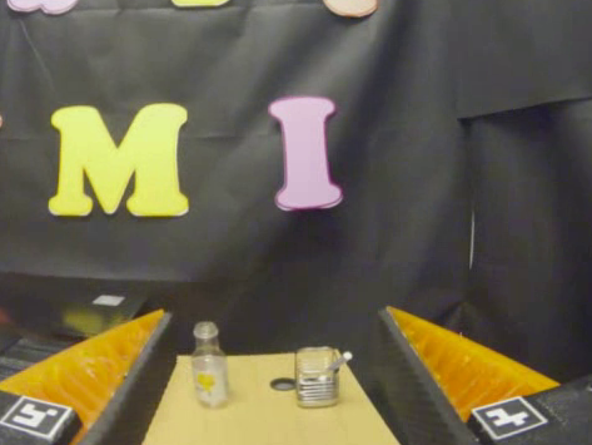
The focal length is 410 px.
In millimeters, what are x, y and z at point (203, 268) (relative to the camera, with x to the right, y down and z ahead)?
(-222, 132, 959)

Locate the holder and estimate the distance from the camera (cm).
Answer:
(318, 377), 69.7 cm

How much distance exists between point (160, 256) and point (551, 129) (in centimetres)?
95.8

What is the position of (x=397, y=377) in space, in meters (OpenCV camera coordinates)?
(0.035, 0.061, 0.126)

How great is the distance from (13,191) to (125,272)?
0.379m

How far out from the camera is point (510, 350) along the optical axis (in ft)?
2.832

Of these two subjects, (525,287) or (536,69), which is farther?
(525,287)

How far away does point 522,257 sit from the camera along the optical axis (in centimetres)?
84.2

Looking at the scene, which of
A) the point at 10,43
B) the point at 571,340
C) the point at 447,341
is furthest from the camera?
the point at 10,43

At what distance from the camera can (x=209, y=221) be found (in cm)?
95.2

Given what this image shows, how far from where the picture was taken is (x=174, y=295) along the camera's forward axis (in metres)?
0.954

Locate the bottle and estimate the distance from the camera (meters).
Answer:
(209, 367), 0.641 meters

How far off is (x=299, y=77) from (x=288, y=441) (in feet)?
2.971

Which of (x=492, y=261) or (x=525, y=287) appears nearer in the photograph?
(x=525, y=287)

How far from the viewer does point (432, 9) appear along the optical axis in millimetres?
976

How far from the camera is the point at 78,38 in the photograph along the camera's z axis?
0.827 meters

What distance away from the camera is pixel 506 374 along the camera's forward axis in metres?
0.101

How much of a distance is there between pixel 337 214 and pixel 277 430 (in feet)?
1.958

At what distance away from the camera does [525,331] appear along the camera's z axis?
2.696 feet
